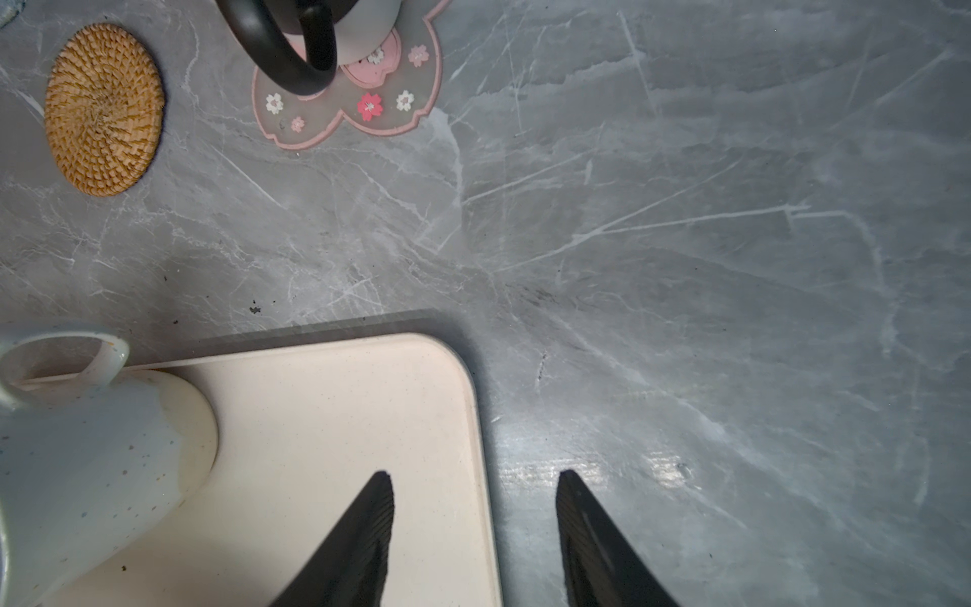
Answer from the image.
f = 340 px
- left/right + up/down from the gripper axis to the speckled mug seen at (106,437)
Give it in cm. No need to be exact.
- left: 17 centimeters, down: 4 centimeters
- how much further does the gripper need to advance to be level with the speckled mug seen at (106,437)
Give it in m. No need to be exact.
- approximately 0.06 meters
